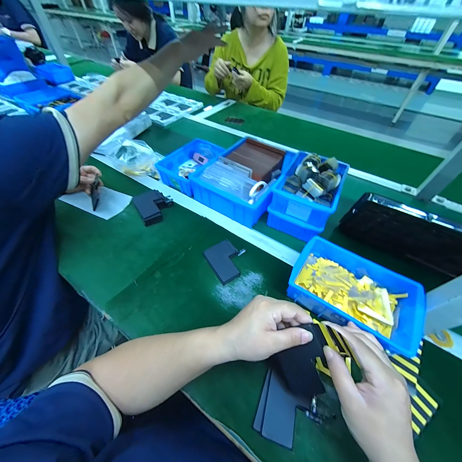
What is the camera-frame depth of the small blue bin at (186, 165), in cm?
61.4
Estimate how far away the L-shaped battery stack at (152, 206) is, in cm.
51.8
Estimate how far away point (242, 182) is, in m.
0.542
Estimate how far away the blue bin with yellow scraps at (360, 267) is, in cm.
37.2
